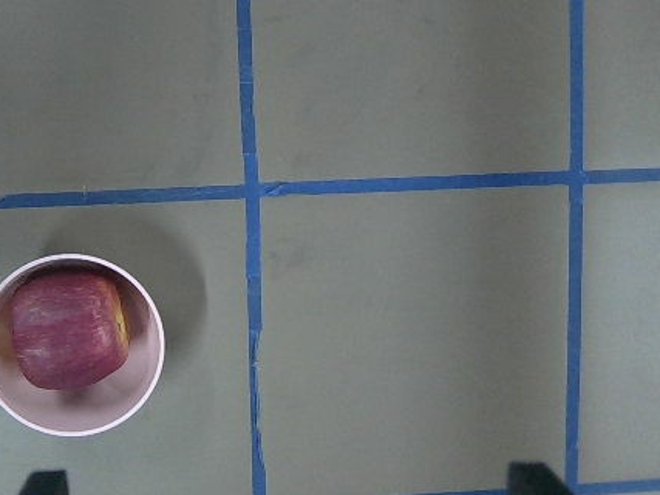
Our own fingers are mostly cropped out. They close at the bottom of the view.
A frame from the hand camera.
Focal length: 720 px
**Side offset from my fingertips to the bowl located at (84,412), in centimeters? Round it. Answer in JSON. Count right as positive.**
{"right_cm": -11}

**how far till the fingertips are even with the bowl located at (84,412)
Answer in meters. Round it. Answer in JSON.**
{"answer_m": 0.31}

